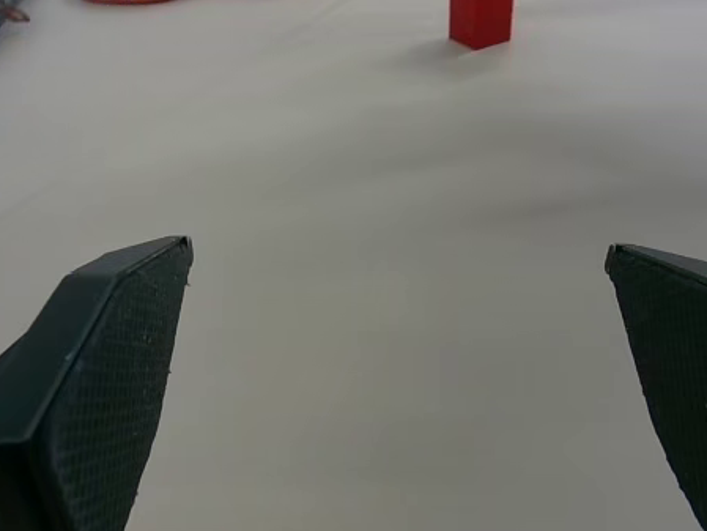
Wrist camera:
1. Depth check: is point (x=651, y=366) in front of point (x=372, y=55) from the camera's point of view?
yes
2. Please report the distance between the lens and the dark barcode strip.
This image doesn't seem to have a dark barcode strip in it.
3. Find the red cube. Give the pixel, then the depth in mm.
(x=482, y=11), 394 mm
